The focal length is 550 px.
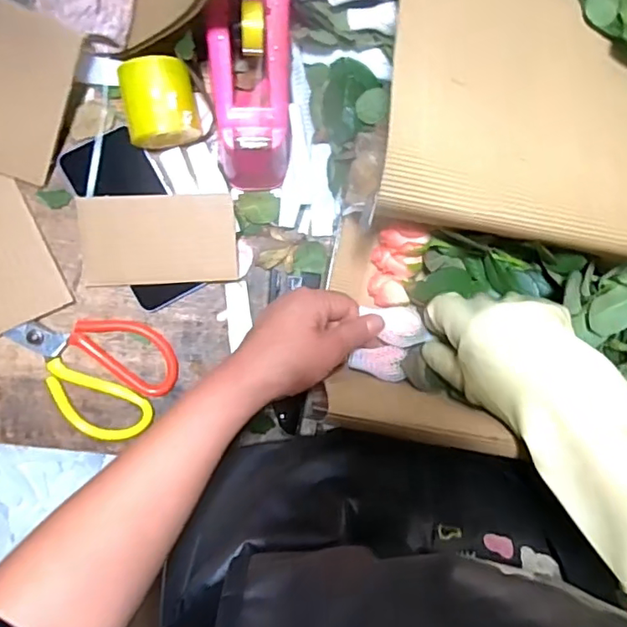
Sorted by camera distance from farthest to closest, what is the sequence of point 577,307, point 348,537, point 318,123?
point 318,123 > point 577,307 > point 348,537

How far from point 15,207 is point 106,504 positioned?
0.292 metres

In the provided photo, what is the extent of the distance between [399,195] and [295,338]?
131 millimetres

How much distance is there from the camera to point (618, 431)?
0.342 m

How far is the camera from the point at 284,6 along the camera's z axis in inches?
16.86

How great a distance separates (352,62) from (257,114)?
120 millimetres

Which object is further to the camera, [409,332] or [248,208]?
[248,208]

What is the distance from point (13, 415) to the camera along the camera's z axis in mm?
532

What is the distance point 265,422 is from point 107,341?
16.8 cm

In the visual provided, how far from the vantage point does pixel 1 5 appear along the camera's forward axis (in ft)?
1.415

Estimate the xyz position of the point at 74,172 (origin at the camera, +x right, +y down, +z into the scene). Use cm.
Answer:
(-21.3, -12.7, 50.2)

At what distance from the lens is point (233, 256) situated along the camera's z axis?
0.512 m

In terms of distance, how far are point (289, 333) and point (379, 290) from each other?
0.319 feet

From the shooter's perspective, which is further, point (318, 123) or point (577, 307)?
point (318, 123)

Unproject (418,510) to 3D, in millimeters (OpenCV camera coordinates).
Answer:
(67, 123, 351)

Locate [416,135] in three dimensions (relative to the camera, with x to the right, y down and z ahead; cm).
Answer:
(6.8, -11.8, 35.5)

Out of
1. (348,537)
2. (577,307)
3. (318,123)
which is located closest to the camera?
(348,537)

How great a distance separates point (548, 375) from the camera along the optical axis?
1.178ft

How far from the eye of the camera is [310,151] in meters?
0.502

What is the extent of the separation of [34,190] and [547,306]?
0.447 metres

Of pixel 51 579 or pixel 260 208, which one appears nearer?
pixel 51 579

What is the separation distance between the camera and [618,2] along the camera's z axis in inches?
16.44

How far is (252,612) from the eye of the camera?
210 mm
